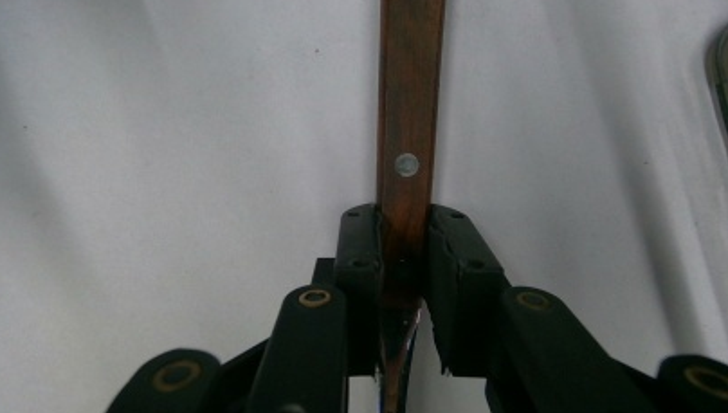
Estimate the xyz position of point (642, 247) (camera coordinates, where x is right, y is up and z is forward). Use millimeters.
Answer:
(78, -12, 110)

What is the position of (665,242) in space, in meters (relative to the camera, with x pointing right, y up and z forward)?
(0.085, -0.010, 0.110)

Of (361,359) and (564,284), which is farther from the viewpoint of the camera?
(564,284)

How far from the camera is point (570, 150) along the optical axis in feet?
0.349

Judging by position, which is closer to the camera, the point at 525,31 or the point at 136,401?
the point at 136,401

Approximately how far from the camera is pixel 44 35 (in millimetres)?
99

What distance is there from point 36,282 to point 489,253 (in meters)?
0.117

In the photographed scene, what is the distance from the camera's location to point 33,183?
102 mm

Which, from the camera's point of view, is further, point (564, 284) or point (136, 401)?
point (564, 284)

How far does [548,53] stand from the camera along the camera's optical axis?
104mm

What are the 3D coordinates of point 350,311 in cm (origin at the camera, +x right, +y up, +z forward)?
(-0.2, -1.9, 6.9)

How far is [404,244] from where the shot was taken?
0.281 feet

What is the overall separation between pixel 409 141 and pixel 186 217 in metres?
0.064

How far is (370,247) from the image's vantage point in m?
0.074

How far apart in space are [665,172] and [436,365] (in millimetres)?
82

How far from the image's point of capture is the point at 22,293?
0.105 meters

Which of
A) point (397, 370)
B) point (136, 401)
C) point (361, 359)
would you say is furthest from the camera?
point (397, 370)

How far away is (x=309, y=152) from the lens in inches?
4.10

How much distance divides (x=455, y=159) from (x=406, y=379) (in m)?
0.058

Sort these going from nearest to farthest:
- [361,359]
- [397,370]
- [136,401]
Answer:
[136,401] → [361,359] → [397,370]

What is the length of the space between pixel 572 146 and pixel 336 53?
68 millimetres

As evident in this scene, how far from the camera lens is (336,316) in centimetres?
6.1

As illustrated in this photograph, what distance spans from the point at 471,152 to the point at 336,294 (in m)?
0.059
